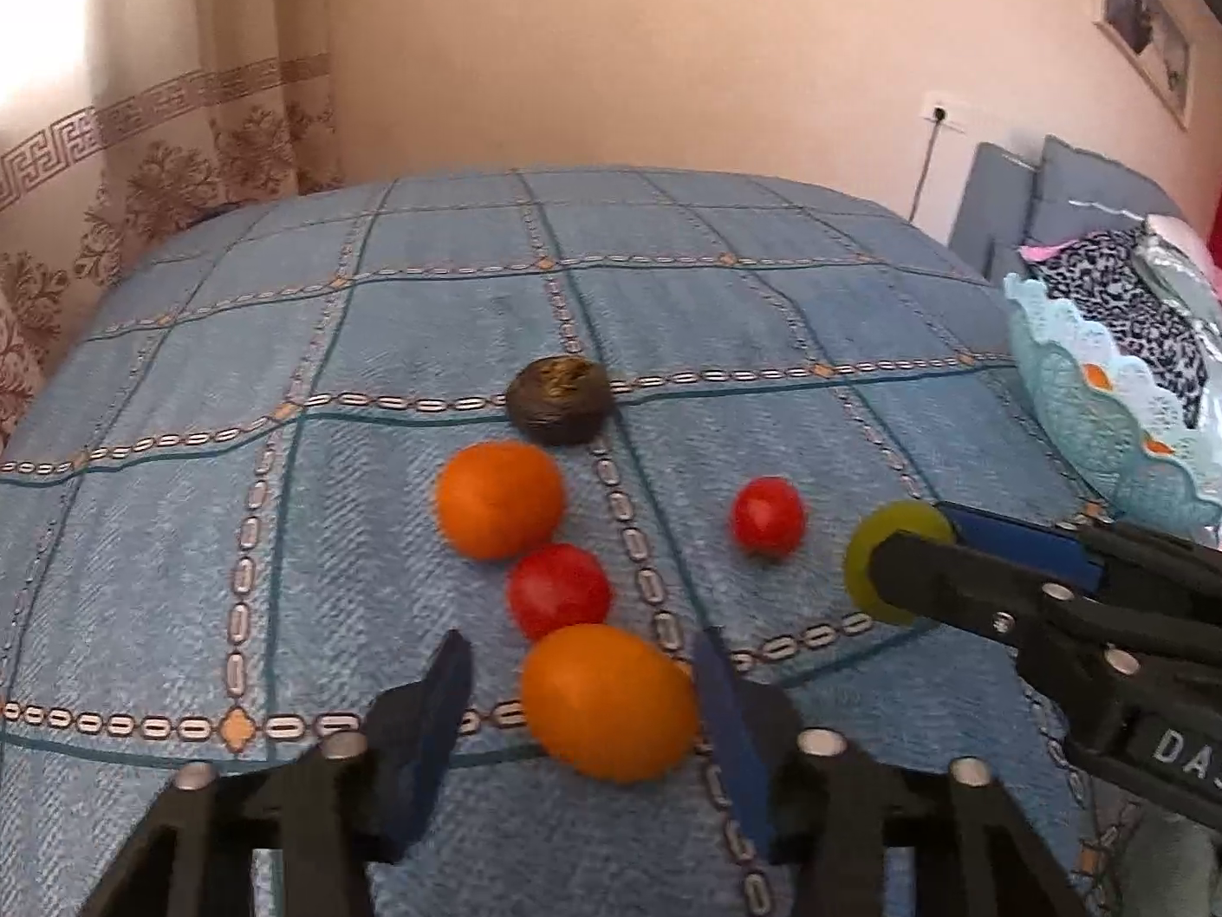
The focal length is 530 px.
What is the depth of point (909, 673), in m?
0.142
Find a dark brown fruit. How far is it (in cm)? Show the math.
Location: (560, 399)
Opposite edges: (504, 400), (614, 400)
Apparent span = 614 − 504 = 110 px
True span ≈ 4.1 cm
Depth = focal length × true span / apparent span = 530 × 4.1 / 110 = 19.8 cm
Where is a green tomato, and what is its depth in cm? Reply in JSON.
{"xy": [861, 538], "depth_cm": 12.8}
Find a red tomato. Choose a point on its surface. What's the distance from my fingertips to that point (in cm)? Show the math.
Where the fingertips would meet: at (581, 644), depth ≈ 13.1 cm
Red tomato: at (560, 590), depth ≈ 13.6 cm
Forward = object depth − fingertip depth = 13.6 − 13.1 = 0.5 cm
Right of the fingertips ≈ -0.5 cm
Down from the fingertips ≈ -1.3 cm
Distance = √(forward² + right² + down²) = √(0.5² + (-0.5)² + (-1.3)²) = 1.5 cm
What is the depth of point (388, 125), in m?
0.866
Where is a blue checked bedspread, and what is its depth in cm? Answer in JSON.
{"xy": [153, 538], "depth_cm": 15.1}
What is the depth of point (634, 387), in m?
0.226
